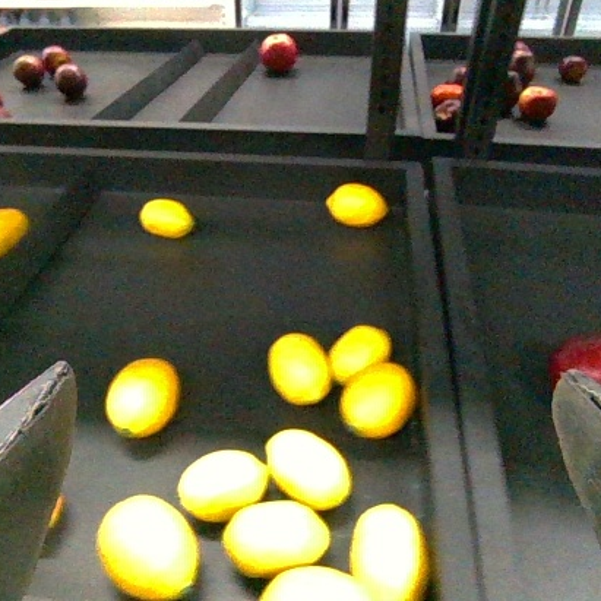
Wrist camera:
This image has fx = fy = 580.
tool tip to the lemon at pixel column 258, row 553: 0.391 metres
